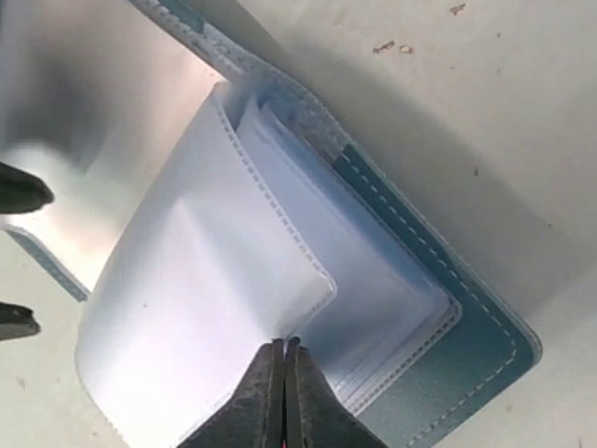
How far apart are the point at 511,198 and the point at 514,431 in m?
0.060

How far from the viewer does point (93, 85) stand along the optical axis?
0.591 feet

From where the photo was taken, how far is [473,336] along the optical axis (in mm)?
149

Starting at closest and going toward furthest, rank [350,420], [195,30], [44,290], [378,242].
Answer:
1. [350,420]
2. [378,242]
3. [195,30]
4. [44,290]

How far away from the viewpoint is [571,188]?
134 millimetres

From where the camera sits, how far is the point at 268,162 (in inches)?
5.39

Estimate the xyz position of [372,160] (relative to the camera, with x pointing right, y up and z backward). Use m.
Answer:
(0.016, 0.014, -0.151)

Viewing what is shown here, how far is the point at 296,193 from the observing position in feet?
0.446

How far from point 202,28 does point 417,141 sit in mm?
56

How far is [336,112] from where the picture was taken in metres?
0.152

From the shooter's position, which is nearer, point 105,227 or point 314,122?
point 314,122

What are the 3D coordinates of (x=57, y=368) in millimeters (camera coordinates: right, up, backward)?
(-89, -53, -243)

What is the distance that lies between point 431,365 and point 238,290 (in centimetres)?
4.8

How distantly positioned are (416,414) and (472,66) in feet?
0.272

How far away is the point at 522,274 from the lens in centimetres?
14.6

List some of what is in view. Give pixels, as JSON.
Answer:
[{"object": "clear sleeve", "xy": [201, 265]}]

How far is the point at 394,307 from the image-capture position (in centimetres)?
13.9
